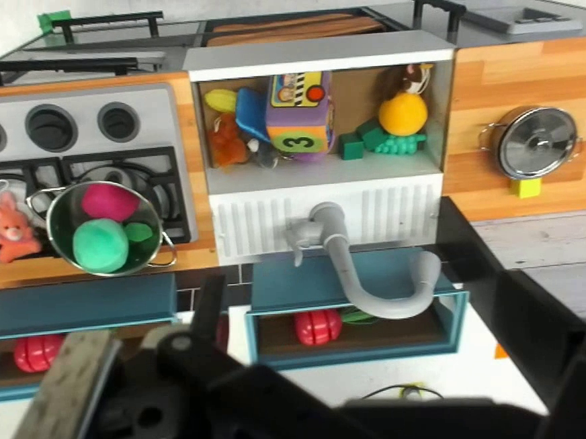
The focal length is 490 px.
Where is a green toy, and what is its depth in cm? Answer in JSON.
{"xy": [101, 245], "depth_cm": 55.5}
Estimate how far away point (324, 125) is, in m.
0.57
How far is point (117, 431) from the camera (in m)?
0.11
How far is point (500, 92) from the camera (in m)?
0.59
